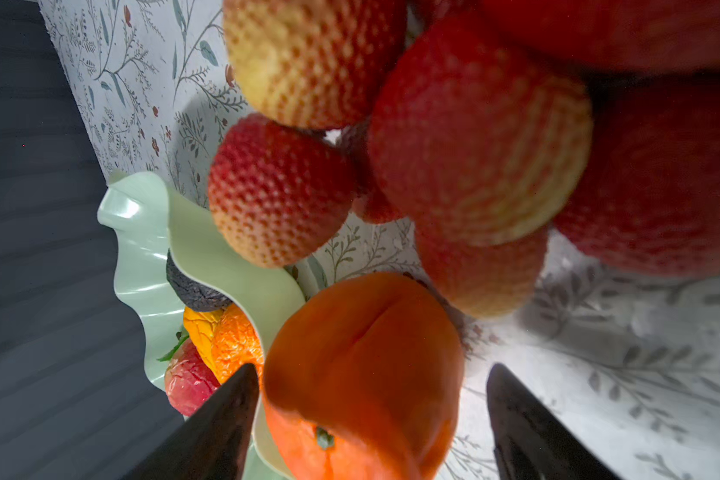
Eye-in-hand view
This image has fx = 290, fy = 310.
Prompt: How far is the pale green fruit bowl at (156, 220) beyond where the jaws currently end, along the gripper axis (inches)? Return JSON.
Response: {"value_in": 4.8}

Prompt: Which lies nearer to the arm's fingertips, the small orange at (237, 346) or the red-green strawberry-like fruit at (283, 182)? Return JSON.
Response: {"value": "red-green strawberry-like fruit"}

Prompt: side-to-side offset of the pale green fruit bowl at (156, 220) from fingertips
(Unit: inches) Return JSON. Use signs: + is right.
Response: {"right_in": -5.9}

